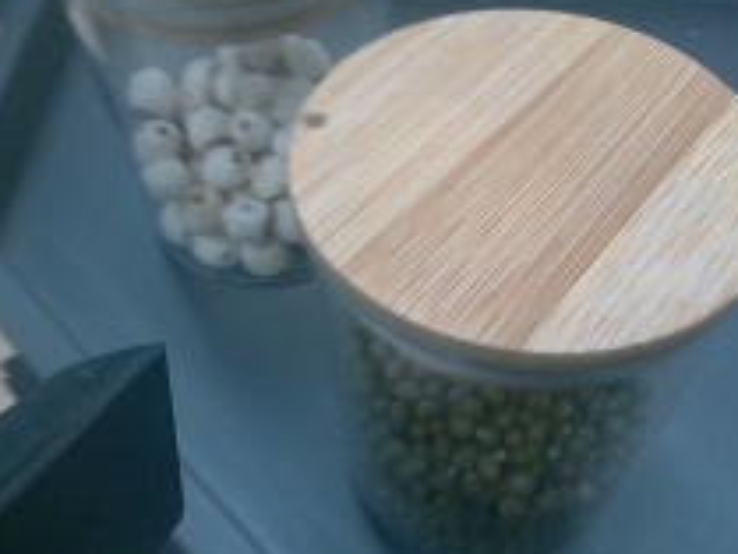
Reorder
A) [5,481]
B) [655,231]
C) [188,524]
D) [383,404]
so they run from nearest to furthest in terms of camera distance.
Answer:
[5,481], [655,231], [383,404], [188,524]

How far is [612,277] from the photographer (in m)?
0.086

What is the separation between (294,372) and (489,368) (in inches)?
3.72

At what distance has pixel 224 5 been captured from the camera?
129 mm

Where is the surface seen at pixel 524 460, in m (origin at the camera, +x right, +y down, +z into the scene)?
(0.023, 0.027, 0.109)

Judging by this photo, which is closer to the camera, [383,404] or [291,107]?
[383,404]

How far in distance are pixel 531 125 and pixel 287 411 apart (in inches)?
3.60

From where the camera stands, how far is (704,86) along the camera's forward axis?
10.7 cm

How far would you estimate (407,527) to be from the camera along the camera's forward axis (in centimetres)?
14.1

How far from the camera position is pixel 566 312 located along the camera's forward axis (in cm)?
8.4

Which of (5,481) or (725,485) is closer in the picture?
(5,481)

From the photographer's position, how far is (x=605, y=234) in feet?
0.297

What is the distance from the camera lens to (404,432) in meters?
0.114

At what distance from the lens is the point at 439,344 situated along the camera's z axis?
0.280ft

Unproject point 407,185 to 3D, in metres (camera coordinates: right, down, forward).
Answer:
(0.005, -0.011, 0.098)

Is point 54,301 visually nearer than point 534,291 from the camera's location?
No

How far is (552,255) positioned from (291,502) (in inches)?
3.58

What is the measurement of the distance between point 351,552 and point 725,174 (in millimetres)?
99

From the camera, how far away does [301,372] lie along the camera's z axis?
175 mm

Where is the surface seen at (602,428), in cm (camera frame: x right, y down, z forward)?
(3.3, 2.1, 10.3)

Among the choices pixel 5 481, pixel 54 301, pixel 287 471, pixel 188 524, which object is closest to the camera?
pixel 5 481

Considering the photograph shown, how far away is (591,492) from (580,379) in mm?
46
